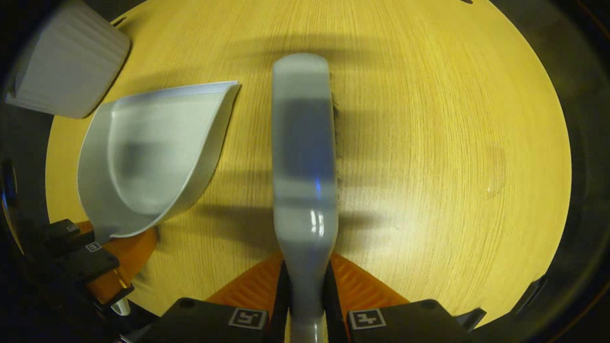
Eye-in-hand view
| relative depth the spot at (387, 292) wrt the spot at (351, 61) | -2.7 inches |
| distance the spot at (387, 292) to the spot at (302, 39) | 8.8 inches |
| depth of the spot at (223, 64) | 6.3 inches |
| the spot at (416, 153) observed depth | 5.8 inches |
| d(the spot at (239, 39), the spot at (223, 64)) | 1.4 inches |
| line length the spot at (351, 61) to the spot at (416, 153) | 4.0 inches |
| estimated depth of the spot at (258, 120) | 6.1 inches |
